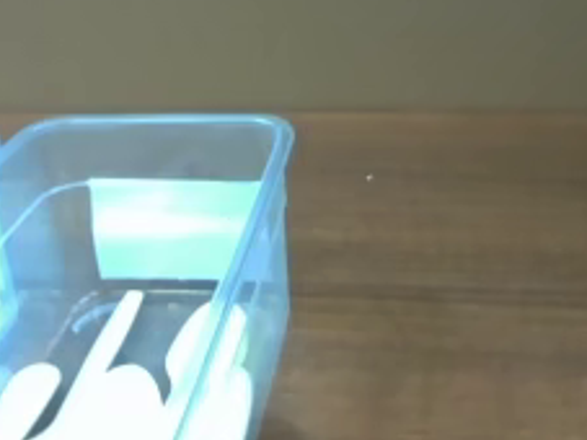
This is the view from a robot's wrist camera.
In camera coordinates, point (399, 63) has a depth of 0.611 m.
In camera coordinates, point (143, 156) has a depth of 0.412 m.
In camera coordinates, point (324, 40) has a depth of 0.612 m.
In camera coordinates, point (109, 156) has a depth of 0.415 m.
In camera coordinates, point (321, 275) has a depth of 0.448 m.
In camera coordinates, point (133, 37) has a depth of 0.638 m.
